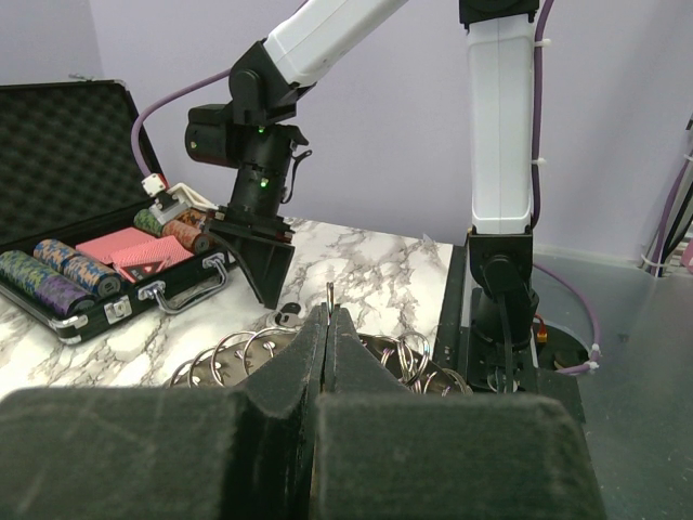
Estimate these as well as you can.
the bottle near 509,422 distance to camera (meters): Not in view.
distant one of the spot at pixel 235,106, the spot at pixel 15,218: spot at pixel 15,218
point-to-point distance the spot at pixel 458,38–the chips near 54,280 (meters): 0.640
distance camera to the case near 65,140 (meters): 0.630
